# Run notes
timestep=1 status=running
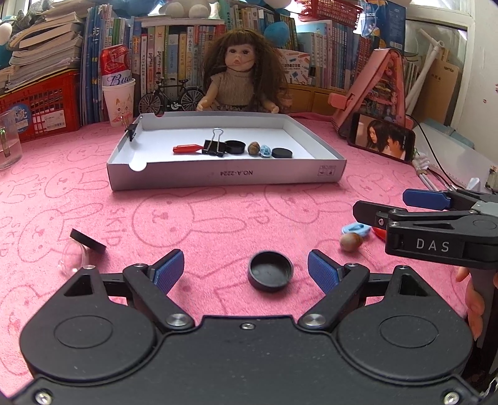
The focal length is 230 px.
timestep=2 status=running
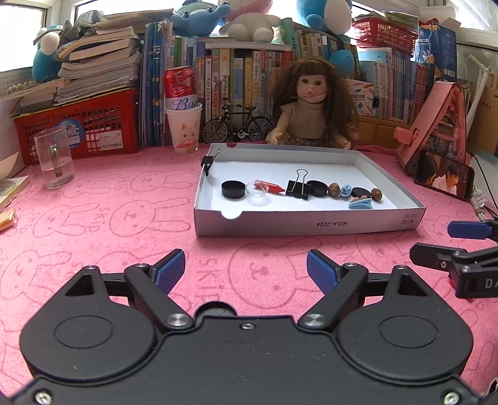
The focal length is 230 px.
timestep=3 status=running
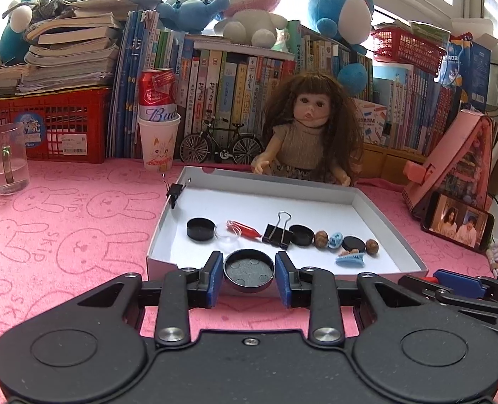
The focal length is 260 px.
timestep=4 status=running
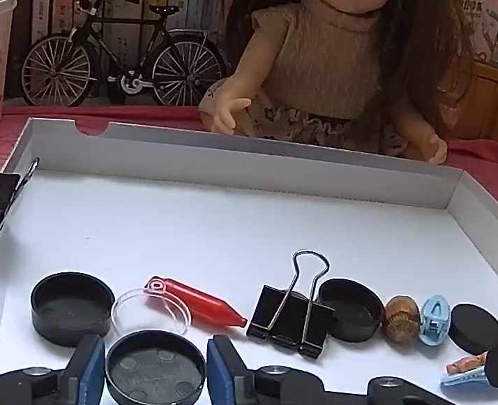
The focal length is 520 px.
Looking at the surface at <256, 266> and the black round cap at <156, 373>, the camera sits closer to the black round cap at <156, 373>.
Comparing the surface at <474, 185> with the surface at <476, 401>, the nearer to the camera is the surface at <476, 401>.
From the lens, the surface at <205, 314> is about 210 mm away.
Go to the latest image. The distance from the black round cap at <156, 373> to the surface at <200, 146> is 177 mm.
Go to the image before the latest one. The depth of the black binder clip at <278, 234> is 312 mm.
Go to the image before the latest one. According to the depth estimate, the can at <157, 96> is 382 mm from the camera.
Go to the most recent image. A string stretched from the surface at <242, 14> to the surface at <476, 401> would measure 303 mm.
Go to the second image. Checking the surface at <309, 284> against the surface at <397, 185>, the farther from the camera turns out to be the surface at <397, 185>.
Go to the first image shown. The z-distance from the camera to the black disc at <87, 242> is 144 mm.
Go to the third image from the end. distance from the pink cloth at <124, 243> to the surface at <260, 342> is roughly 217 mm
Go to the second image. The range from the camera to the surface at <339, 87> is 414 mm.
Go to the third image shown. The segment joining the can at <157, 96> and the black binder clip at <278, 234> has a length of 284 mm.
